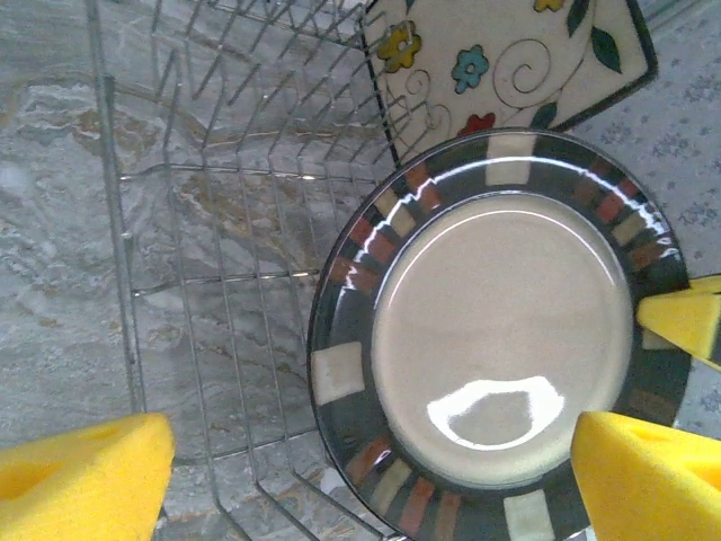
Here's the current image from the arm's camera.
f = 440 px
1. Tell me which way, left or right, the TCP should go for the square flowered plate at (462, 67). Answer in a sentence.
To line up with the square flowered plate at (462, 67), the gripper must shift right.
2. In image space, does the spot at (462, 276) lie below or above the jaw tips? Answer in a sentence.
The spot at (462, 276) appears above the jaw tips in the frame.
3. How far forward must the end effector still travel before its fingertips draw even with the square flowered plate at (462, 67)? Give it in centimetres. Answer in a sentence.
The axial distance from the jaws to the square flowered plate at (462, 67) is 34.0 centimetres.
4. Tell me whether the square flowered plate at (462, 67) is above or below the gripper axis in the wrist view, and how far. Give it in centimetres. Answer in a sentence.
Aligning the fingers with the square flowered plate at (462, 67), as seen in the wrist camera, takes a vertical move of 6.7 centimetres up.
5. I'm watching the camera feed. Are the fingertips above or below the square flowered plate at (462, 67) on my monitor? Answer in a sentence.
In the frame, the fingertips are below the square flowered plate at (462, 67).
